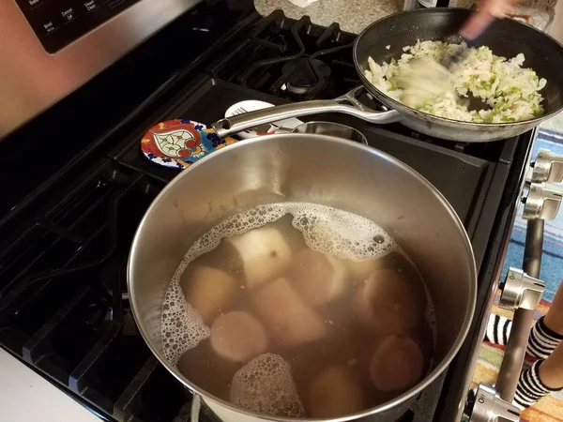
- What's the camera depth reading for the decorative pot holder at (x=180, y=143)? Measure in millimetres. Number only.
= 839
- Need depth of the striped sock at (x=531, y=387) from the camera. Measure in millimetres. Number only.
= 1019
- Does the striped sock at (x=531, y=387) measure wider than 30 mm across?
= Yes
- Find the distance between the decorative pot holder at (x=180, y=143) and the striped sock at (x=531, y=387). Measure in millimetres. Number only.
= 615
